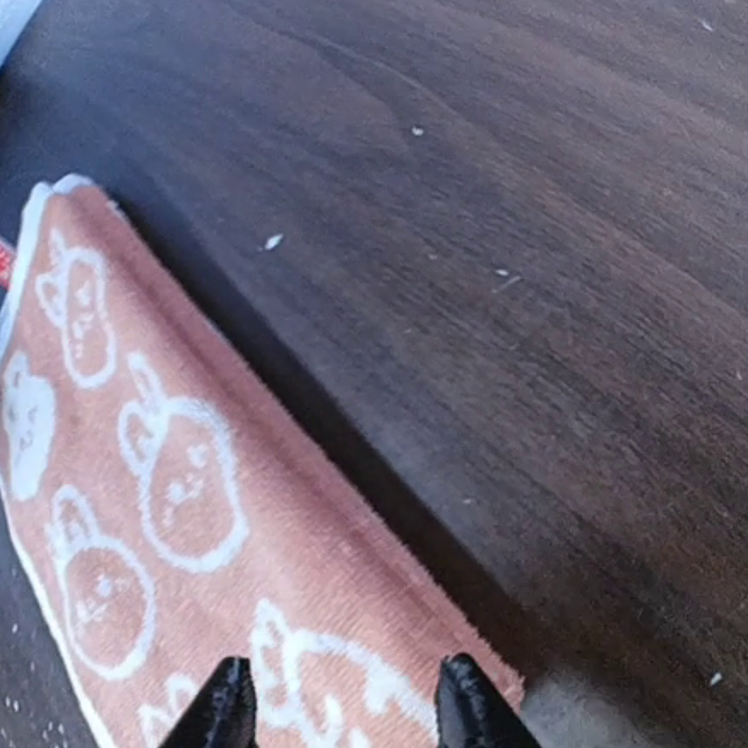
left or right for the orange towel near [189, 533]
(A) left (B) right
(A) left
Teleop check — nudging the hand 20 millimeters forward, would it still be short of the orange towel?
(A) No (B) Yes
(B) Yes
